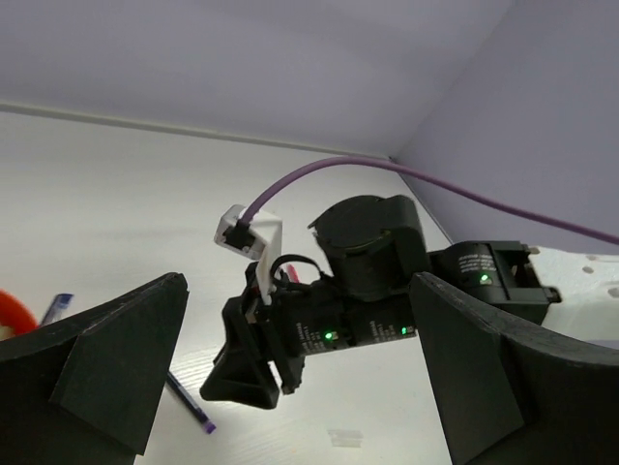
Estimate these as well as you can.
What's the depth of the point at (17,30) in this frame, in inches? 20.4
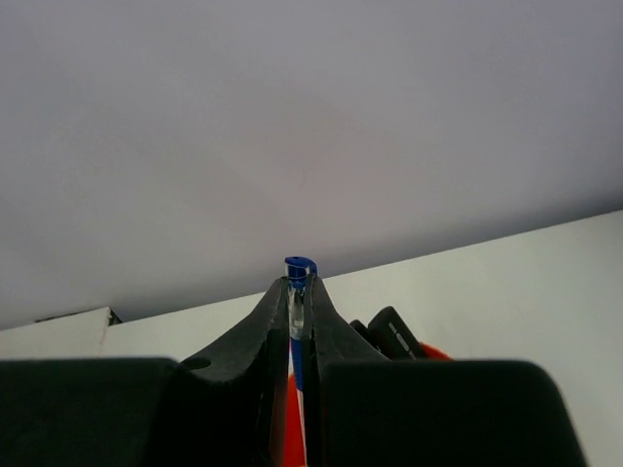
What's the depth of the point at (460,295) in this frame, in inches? 16.2
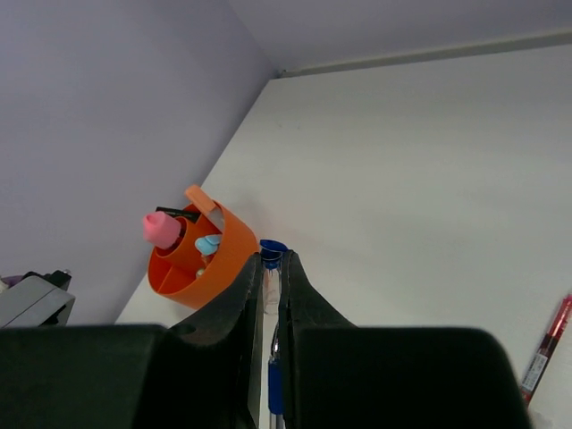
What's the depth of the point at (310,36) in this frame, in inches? 26.8
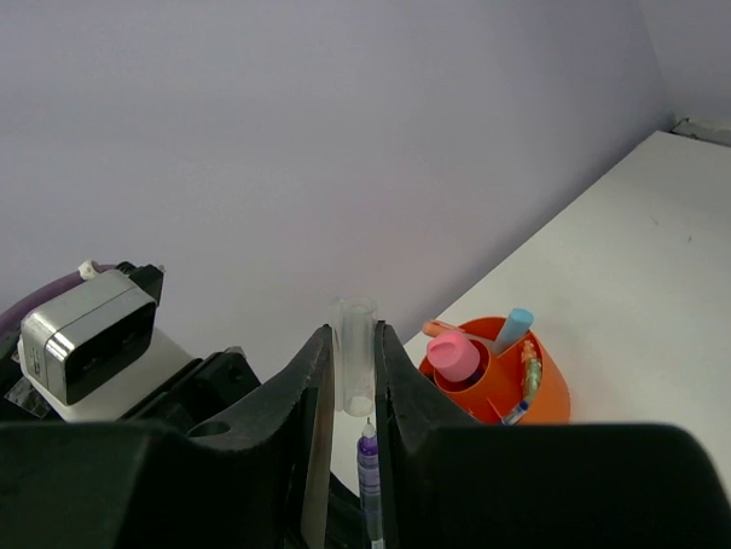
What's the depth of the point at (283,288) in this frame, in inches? 25.6
